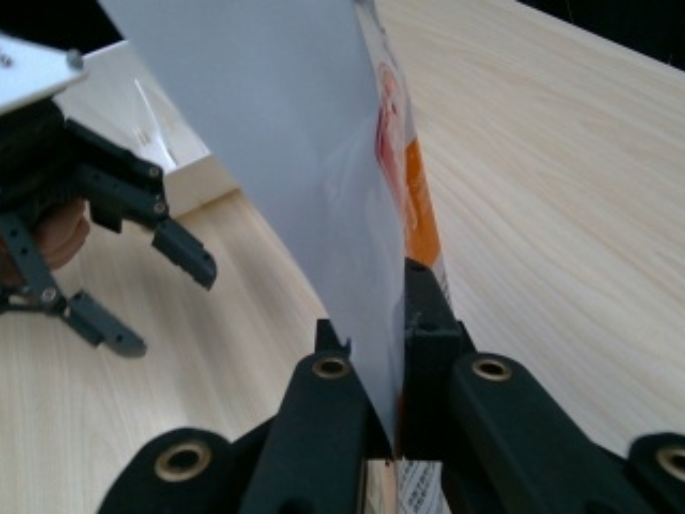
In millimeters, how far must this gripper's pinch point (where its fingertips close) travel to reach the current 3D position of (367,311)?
39

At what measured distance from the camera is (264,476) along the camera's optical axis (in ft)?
0.168

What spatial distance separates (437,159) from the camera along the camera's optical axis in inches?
14.88

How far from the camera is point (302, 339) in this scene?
29.5 centimetres

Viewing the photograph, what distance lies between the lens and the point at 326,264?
68 mm

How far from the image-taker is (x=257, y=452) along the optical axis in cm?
6.3

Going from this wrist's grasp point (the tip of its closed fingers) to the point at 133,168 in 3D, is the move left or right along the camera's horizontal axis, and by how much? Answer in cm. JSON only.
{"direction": "left", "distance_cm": 11.9}

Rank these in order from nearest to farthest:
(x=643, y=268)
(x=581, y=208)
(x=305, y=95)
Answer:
(x=305, y=95)
(x=643, y=268)
(x=581, y=208)

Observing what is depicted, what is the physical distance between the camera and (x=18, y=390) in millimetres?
306

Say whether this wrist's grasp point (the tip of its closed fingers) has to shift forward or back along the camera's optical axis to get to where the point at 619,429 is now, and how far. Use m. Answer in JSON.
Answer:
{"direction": "forward", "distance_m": 0.121}

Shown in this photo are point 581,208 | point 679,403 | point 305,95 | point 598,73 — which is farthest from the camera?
point 598,73

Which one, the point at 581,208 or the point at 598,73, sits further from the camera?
the point at 598,73

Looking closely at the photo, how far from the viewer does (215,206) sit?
1.266 feet

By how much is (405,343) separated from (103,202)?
21.8 cm

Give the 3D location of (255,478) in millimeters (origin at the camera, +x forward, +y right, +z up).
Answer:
(51, -10, -24)

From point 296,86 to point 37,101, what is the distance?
21.9cm

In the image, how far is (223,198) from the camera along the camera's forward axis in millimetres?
390

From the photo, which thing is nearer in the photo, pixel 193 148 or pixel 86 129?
pixel 86 129

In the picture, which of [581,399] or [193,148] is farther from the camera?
[193,148]

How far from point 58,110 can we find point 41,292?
93 mm

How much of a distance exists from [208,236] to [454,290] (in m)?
0.194

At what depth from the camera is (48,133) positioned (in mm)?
230

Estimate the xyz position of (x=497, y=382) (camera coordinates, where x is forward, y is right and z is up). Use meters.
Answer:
(0.067, 0.022, -0.018)

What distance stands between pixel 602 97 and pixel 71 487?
47.8cm

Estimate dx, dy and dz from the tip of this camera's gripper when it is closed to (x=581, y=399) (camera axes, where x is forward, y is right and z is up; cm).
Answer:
(13.3, 11.8, -6.9)

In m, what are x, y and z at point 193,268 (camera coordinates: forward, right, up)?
(0.246, -0.079, -0.006)

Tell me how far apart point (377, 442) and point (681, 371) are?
0.805 ft
